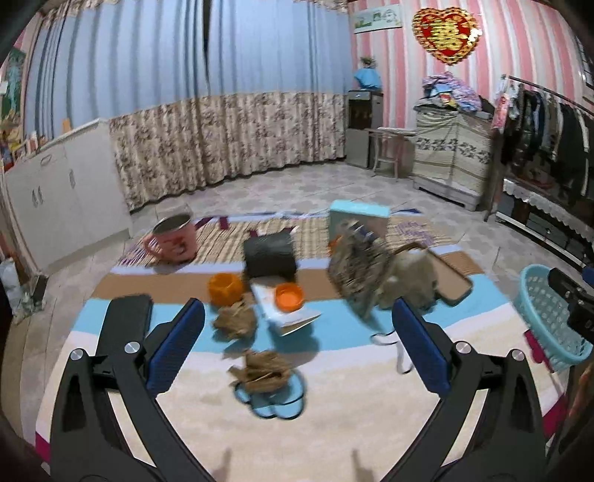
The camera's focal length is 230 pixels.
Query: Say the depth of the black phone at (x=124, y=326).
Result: 22 centimeters, roughly.
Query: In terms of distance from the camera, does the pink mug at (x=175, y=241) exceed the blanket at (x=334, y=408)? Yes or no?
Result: Yes.
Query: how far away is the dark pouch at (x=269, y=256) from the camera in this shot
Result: About 31 centimeters from the camera.
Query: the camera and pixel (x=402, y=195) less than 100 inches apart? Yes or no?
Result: Yes.
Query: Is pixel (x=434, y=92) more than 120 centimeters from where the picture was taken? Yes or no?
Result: Yes.
